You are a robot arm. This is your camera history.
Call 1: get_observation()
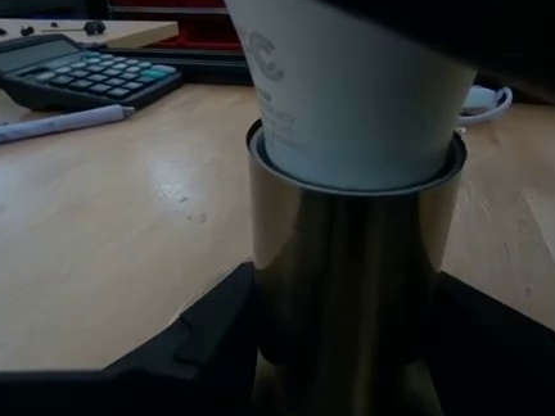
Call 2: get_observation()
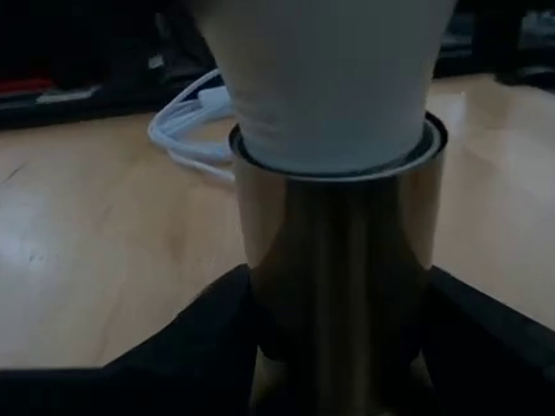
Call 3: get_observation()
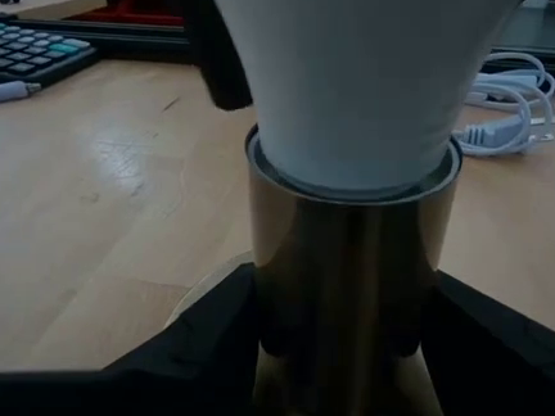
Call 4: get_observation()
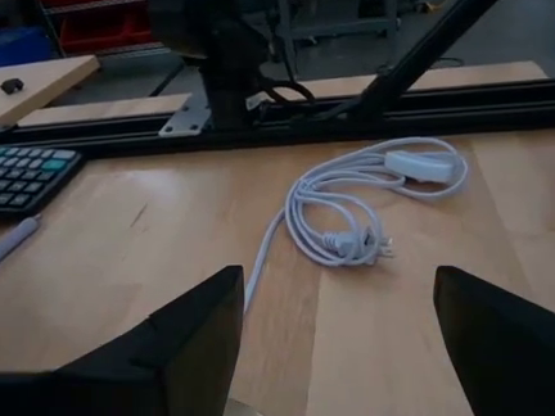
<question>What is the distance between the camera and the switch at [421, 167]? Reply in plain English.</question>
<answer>0.331 m from the camera.</answer>
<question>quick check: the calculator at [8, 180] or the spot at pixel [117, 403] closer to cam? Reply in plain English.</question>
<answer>The spot at pixel [117, 403] is in front.</answer>
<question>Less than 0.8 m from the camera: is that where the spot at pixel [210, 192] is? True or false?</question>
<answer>True.</answer>
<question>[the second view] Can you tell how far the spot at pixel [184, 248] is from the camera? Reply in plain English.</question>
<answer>The spot at pixel [184, 248] sits about 0.194 m away.</answer>
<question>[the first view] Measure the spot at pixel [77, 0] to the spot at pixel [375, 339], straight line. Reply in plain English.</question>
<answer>Somewhere around 3.607 m.</answer>
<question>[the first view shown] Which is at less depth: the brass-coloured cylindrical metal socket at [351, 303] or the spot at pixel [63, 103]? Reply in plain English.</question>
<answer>Pretty sure it's the brass-coloured cylindrical metal socket at [351, 303].</answer>
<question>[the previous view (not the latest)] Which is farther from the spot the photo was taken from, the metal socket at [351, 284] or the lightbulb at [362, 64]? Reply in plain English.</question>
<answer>The metal socket is the farther one.</answer>
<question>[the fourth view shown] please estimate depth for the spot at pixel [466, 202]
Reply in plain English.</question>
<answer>Depth: 0.314 m.</answer>
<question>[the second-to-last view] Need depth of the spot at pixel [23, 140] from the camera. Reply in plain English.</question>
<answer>Maybe 0.260 m.</answer>
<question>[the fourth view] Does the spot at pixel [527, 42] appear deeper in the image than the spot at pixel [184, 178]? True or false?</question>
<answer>True.</answer>
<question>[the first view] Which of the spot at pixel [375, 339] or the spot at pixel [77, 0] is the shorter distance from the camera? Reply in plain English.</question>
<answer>the spot at pixel [375, 339]</answer>
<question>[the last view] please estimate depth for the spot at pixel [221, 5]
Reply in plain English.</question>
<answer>Around 0.375 m.</answer>
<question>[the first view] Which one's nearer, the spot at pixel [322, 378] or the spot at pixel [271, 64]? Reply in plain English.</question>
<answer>The spot at pixel [271, 64] sits closer.</answer>
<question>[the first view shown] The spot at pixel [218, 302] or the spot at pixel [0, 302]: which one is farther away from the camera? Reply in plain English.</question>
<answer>I think the spot at pixel [0, 302].</answer>
